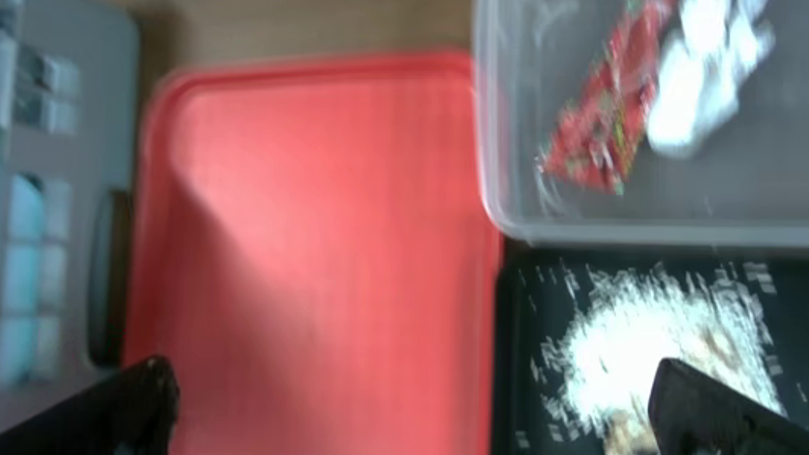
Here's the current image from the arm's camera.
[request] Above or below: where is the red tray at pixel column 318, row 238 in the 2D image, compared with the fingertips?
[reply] Above
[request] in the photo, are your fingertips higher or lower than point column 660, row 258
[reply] Lower
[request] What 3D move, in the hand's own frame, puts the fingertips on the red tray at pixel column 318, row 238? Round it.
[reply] Left by 3 in, down by 4 in and forward by 10 in
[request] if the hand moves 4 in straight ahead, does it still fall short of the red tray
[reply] Yes
